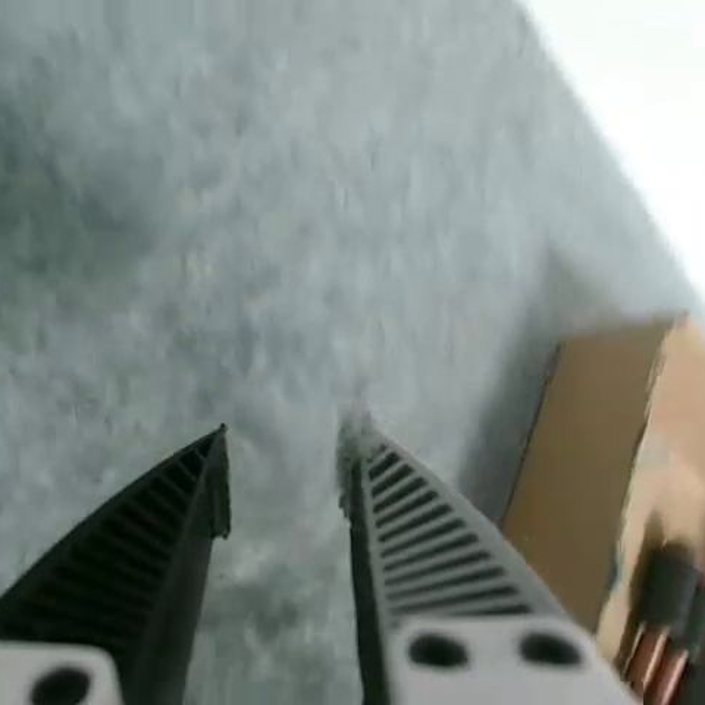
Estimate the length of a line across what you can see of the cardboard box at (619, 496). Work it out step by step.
True size ≈ 14.0 cm
Endpoints: (619, 329), (619, 652)
Size in the image = 652 − 329 = 323 px
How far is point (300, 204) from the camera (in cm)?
24.0
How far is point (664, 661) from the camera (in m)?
0.29
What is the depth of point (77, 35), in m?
0.20
